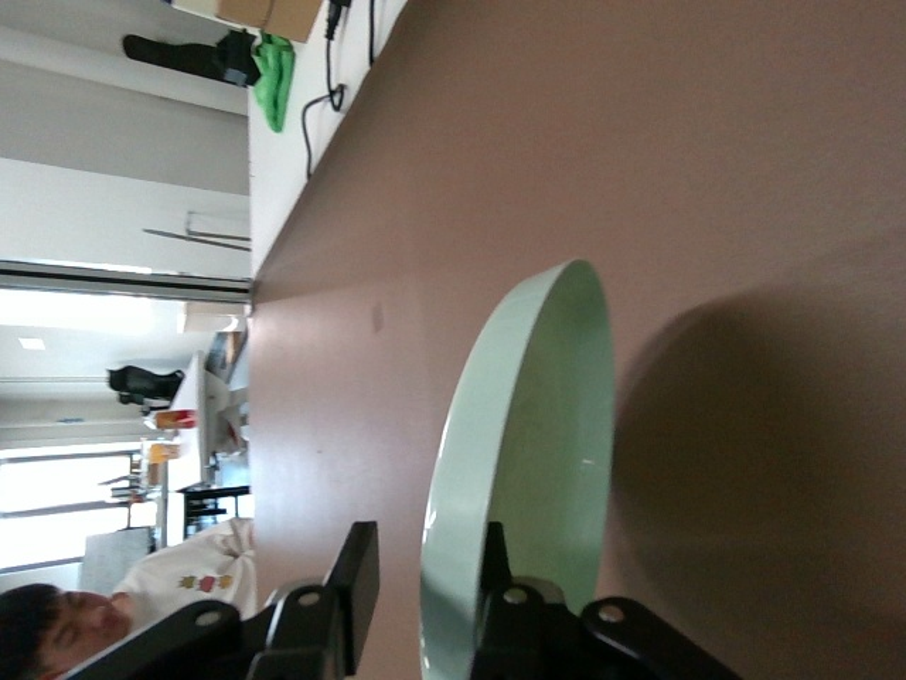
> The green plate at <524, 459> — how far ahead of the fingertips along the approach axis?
Estimated 5.5 centimetres.
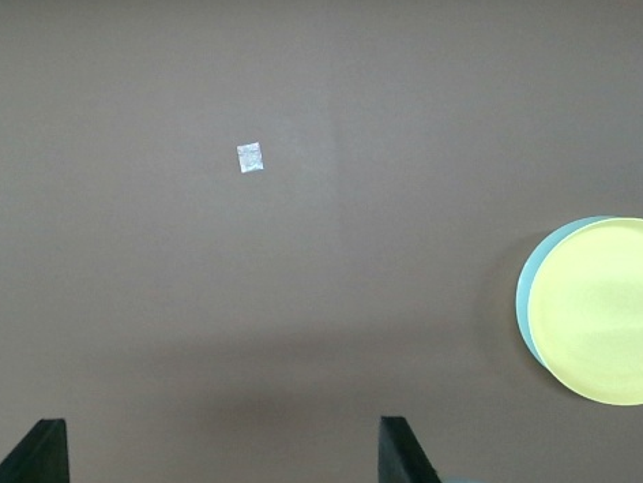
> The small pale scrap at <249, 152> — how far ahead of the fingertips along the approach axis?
Estimated 41.1 centimetres.
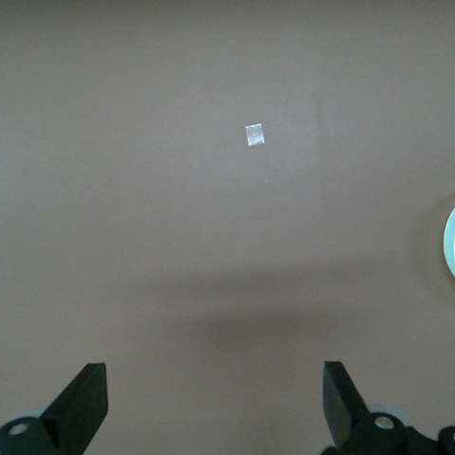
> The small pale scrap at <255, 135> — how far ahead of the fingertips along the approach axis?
Estimated 39.0 centimetres.
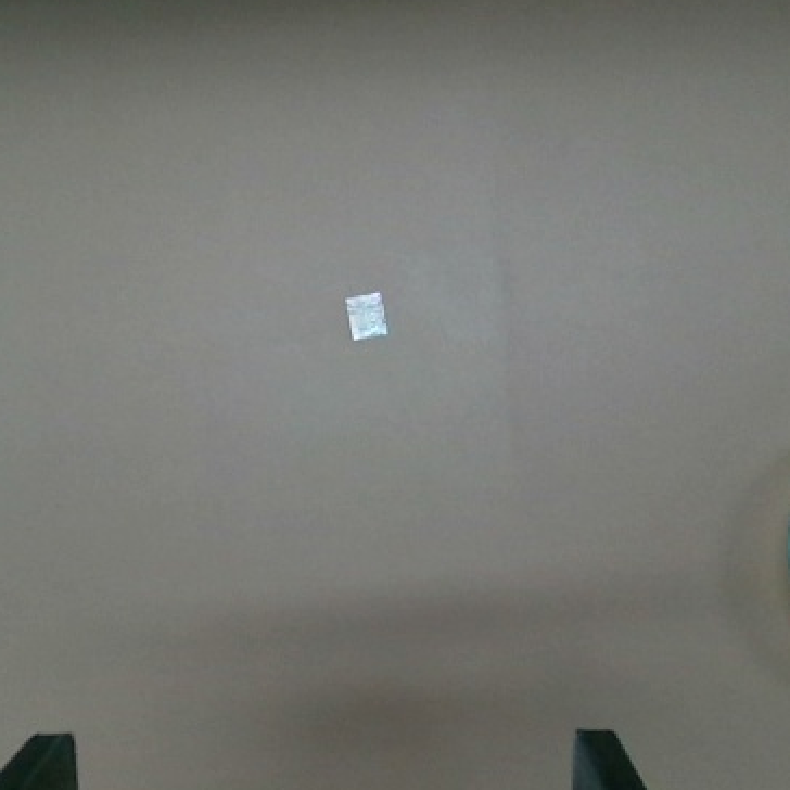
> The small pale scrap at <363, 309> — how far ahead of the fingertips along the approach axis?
Estimated 41.1 centimetres.
